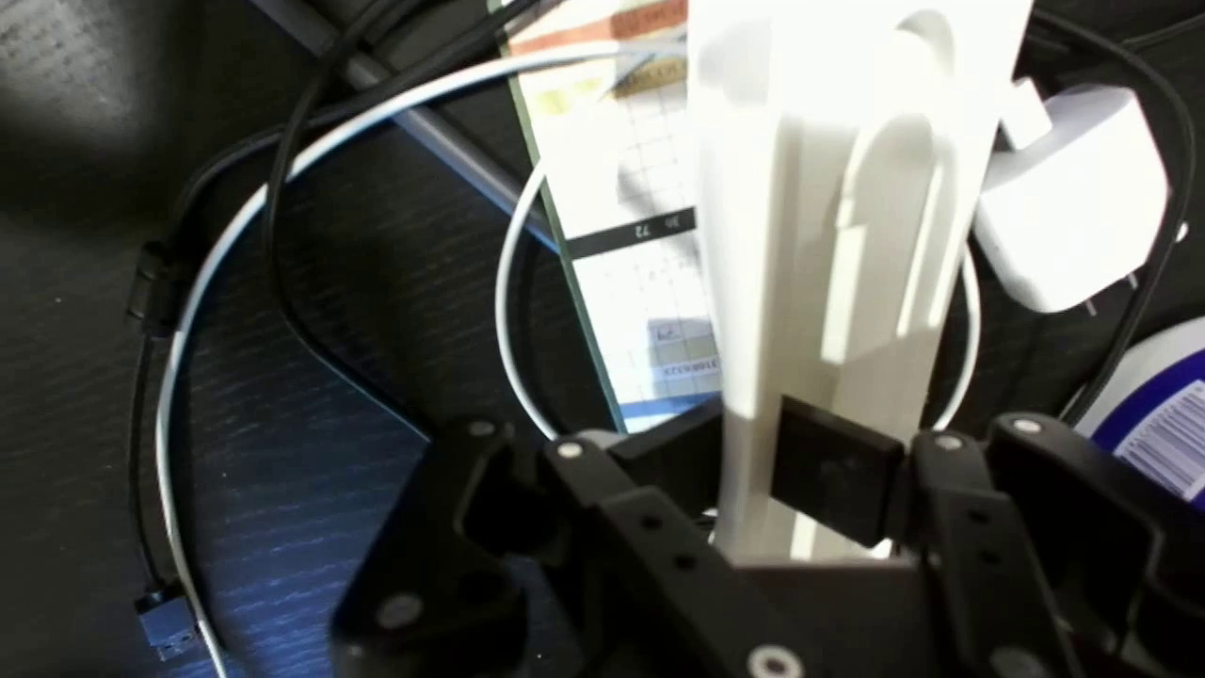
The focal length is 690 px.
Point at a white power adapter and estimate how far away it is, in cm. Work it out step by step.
Location: (1074, 198)
Edge pixels: (1045, 313), (1100, 85)
Size in pixels = sqrt((1100 - 1045)^2 + (313 - 85)^2) = 235 px
True size ≈ 5.9 cm
Distance = focal length * true size / size in pixels = 690 * 5.9 / 235 = 17.3 cm
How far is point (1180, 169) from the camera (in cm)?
19.8
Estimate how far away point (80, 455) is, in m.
0.22
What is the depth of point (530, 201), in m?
0.19
